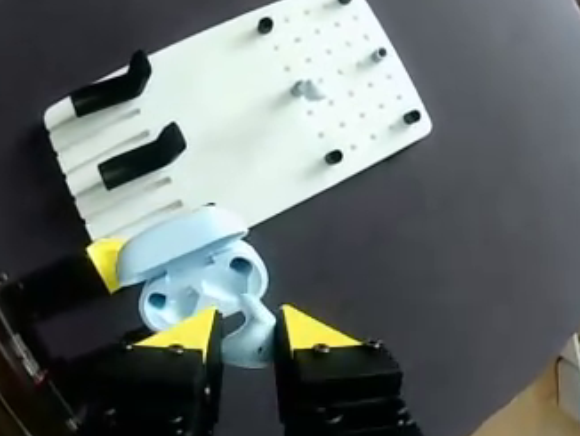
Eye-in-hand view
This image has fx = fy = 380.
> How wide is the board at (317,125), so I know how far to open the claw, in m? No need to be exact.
About 0.16 meters.
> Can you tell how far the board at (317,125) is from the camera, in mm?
About 294 millimeters.
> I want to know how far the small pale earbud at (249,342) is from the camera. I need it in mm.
About 103 millimeters.
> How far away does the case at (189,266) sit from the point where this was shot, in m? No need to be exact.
About 0.13 meters.
